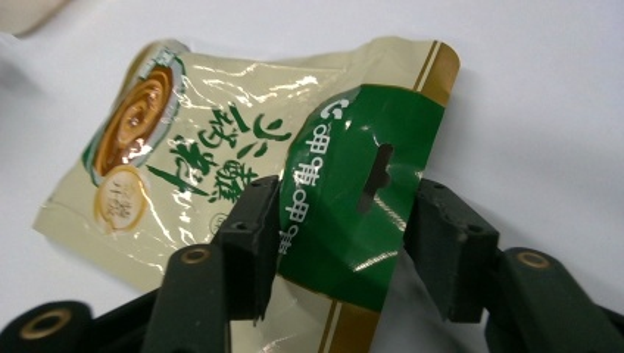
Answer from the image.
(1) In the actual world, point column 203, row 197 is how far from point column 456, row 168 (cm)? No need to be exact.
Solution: 10 cm.
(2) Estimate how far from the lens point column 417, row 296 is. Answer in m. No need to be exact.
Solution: 0.10 m.
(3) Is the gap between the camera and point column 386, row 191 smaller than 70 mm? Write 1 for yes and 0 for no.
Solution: 0
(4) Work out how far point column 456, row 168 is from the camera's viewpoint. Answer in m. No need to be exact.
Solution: 0.12 m.
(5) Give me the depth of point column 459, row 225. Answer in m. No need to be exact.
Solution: 0.07 m.
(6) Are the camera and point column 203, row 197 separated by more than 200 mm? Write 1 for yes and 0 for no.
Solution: 0
